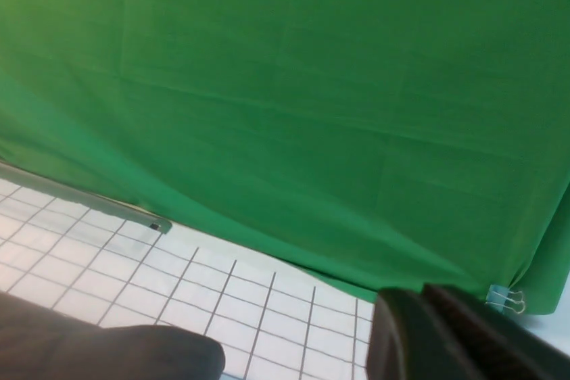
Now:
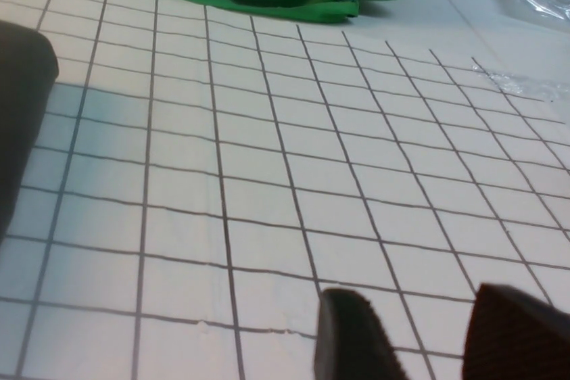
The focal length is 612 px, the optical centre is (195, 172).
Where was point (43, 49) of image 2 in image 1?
[215, 355]
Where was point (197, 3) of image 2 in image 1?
[350, 295]
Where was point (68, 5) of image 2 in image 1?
[241, 288]
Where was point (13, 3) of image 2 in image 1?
[199, 284]
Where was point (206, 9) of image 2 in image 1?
[357, 303]
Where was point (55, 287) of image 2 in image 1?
out of view
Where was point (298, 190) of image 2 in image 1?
out of view
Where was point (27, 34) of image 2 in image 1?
[205, 342]
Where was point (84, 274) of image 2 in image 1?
out of view
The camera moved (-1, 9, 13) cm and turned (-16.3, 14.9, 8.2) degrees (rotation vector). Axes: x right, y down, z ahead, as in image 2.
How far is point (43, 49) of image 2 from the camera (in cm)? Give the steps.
In image 1: (215, 355)
Lens distortion: small
Corrected for the turn = (215, 355) rotated by (16.3, -14.9, -8.2) degrees = (69, 184)
Parallax in y = 184 - 49 = 135 px
Pixels from centre = 184 - 172 = 12 px
Depth = (focal length * move down - pixels from centre * move ahead) / parallax = (612 * 9 - 12 * 13) / 135 = (5508 - 156) / 135 = 5352 / 135 = 39.6 cm
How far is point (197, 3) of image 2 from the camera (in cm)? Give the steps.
In image 1: (350, 295)
Lens distortion: small
Corrected for the turn = (350, 295) rotated by (16.3, -14.9, -8.2) degrees = (189, 107)
Parallax in y = 107 - 3 = 104 px
Pixels from centre = 107 - 172 = -65 px
Depth = (focal length * move down - pixels from centre * move ahead) / parallax = (612 * 9 - (-65) * 13) / 104 = (5508 - (-845)) / 104 = 6353 / 104 = 61.1 cm
